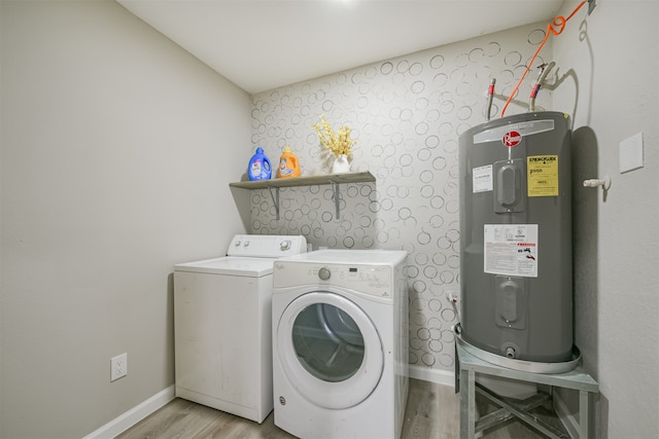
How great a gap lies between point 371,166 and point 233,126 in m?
1.22

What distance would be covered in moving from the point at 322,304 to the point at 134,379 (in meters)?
1.15

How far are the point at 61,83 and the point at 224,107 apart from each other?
1.08 meters

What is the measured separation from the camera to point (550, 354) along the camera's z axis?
1.09 metres

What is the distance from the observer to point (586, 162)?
3.87ft

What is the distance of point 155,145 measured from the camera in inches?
65.3

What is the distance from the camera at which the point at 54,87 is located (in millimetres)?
1218

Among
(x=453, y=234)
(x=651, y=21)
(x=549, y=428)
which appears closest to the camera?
(x=651, y=21)

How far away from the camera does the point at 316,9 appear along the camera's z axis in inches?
59.9

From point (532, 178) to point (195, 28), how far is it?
203 centimetres

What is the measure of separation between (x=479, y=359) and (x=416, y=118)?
1.51 m

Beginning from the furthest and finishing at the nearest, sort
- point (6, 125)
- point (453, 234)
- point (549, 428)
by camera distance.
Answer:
point (453, 234)
point (549, 428)
point (6, 125)

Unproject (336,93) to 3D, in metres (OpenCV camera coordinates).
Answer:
(0.05, -1.02, 2.16)

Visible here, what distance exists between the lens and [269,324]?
5.06ft

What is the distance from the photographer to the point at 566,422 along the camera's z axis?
138cm

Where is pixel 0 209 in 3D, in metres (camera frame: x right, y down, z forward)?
(-1.29, -0.04, 1.06)

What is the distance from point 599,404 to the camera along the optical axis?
1084 mm

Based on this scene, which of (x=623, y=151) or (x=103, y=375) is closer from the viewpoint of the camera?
(x=623, y=151)

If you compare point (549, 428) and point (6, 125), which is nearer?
point (6, 125)

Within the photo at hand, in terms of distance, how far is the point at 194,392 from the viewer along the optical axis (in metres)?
1.64

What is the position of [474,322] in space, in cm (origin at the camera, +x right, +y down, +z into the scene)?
(67, 48, 125)

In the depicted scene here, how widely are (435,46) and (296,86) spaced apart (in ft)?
3.67
